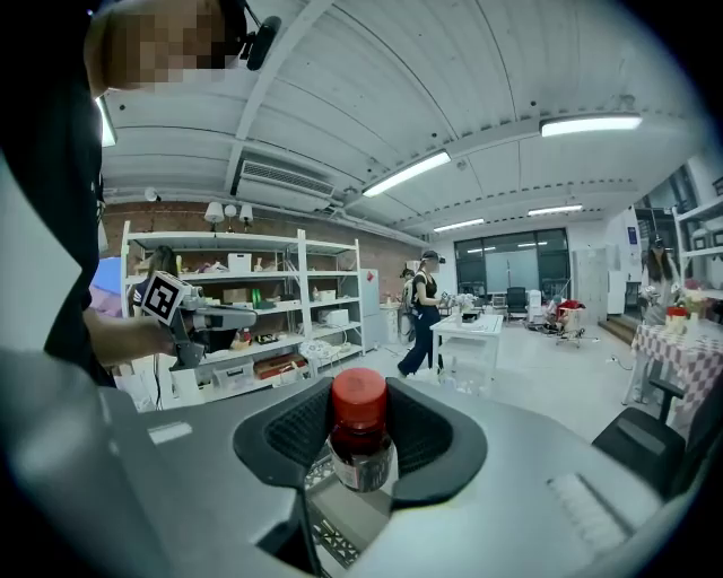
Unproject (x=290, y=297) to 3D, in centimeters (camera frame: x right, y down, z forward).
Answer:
(-88.4, 5.8, 204.6)

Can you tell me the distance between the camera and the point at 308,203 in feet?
8.037

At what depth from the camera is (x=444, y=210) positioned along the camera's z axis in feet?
11.371

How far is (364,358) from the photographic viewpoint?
109.52 inches

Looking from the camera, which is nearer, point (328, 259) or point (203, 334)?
point (203, 334)

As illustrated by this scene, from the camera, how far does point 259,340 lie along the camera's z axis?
1.896 metres

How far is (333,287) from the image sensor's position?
3.177 metres

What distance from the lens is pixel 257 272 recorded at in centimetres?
174.3

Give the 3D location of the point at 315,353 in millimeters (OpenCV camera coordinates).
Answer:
(-542, 726, 1925)

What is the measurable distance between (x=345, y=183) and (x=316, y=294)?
181.6cm

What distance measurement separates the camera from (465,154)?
1.431 m

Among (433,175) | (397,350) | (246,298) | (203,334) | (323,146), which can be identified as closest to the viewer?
(203,334)

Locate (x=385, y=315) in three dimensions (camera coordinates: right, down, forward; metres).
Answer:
(0.501, 0.471, 3.481)

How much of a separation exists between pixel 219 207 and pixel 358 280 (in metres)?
2.153

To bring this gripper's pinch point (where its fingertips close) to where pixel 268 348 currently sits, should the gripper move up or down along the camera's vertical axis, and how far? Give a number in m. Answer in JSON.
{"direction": "down", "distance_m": 0.598}

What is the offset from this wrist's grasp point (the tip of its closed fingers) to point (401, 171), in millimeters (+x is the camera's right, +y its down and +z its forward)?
(466, -1451, 1581)

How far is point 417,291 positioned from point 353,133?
6.181 feet

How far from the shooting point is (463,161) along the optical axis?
72.23 inches

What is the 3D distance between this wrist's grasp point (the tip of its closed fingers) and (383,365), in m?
2.631

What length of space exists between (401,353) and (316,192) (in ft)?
9.468

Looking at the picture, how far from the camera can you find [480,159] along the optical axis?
1730mm

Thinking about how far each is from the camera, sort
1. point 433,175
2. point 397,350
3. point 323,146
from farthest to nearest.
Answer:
1. point 397,350
2. point 433,175
3. point 323,146

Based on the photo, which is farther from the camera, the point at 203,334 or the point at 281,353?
the point at 281,353

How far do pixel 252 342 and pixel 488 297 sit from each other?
5.573m

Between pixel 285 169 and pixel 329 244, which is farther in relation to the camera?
pixel 329 244

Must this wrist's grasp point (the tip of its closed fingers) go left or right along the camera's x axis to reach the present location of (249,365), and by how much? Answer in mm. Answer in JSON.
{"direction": "left", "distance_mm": 1209}

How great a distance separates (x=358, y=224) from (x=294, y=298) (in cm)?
204.7
